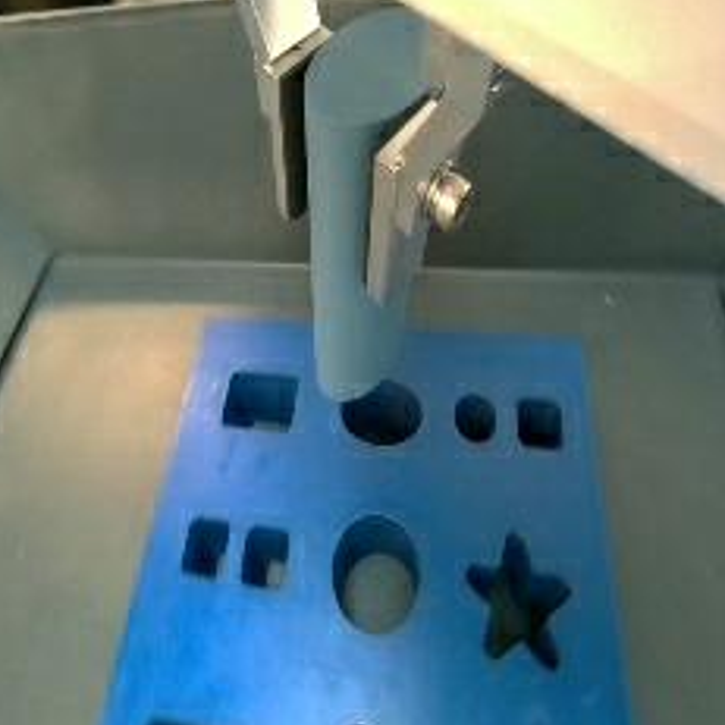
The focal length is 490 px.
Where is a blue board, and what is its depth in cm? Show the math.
Position in the image: (469, 472)
Opposite edges: (152, 527), (601, 527)
Apparent span = 601 - 152 = 449 px
Actual span ≈ 22.9 cm
Distance from the camera = focal length · actual span / apparent span = 490 · 22.9 / 449 = 25.0 cm
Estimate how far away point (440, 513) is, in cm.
24.7
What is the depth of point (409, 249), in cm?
12.7
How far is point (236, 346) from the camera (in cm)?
31.2
